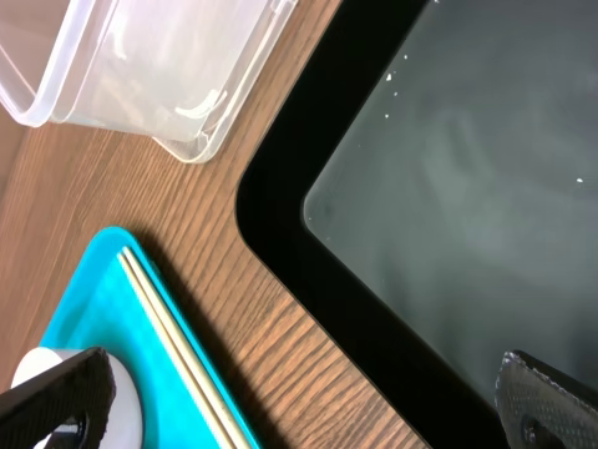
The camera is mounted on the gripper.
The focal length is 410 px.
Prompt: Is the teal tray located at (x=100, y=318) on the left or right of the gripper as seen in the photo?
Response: left

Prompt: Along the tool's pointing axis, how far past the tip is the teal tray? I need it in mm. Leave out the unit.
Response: 196

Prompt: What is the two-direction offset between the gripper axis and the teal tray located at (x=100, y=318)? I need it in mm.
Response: 168 left, 138 down

